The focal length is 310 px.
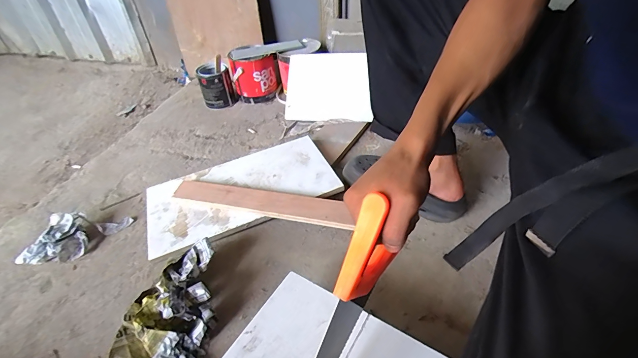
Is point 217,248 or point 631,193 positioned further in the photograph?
point 217,248

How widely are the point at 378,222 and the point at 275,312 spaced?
259 mm

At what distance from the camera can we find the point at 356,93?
3.305 feet

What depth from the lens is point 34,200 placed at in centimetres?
83.7

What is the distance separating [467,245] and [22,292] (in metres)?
0.780

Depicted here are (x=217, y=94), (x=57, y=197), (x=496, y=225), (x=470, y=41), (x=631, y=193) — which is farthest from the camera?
(x=217, y=94)

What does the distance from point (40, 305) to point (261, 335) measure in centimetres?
45.0

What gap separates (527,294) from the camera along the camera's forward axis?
29.2cm

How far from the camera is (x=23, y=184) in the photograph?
0.880 meters

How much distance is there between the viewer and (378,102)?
0.662 m

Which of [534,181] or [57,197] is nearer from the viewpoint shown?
[534,181]

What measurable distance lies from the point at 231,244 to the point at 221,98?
62.9 centimetres

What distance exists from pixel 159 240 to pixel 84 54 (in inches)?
67.52

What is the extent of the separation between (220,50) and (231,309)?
106.6 cm

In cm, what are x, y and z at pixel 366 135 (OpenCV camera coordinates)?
(14.1, -13.0, 93.2)

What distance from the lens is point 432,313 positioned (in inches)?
20.80

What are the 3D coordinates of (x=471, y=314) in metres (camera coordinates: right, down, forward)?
(0.252, 0.225, 0.522)

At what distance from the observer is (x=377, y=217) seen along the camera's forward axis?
274 mm

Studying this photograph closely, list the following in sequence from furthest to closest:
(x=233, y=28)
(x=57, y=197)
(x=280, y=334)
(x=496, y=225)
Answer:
(x=233, y=28) → (x=57, y=197) → (x=280, y=334) → (x=496, y=225)

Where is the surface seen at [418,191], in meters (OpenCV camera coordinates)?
(0.088, 0.011, 0.278)

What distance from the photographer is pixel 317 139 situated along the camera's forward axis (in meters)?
0.898

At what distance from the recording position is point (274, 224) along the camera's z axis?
0.691 metres

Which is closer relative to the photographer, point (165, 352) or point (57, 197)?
point (165, 352)
